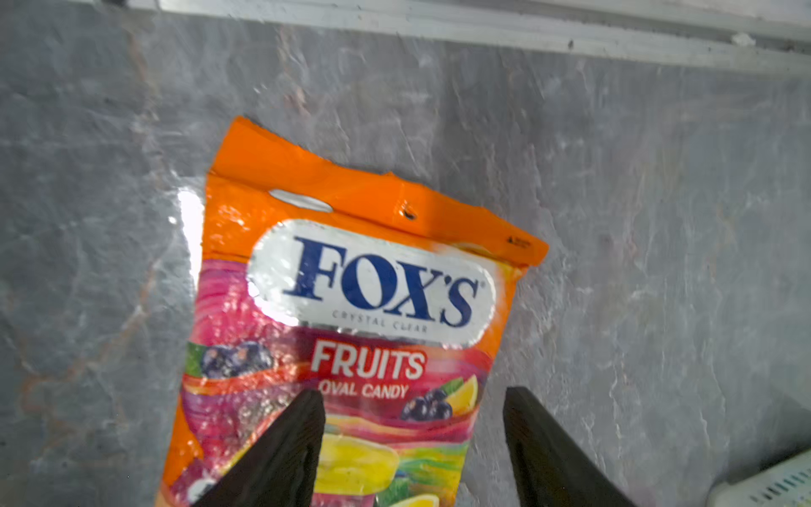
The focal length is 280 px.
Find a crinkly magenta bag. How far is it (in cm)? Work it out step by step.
Pixel: (359, 277)
Edge pixels: (195, 310), (476, 414)
Apparent size = √((476 − 195)² + (414 − 310)²) = 300 px
Physical size ≈ 12.4 cm
Distance = focal length × physical size ÷ apparent size = 280 × 12.4 ÷ 300 = 11.6 cm
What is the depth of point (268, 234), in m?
0.10
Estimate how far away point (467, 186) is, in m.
0.14
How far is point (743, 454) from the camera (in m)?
0.25
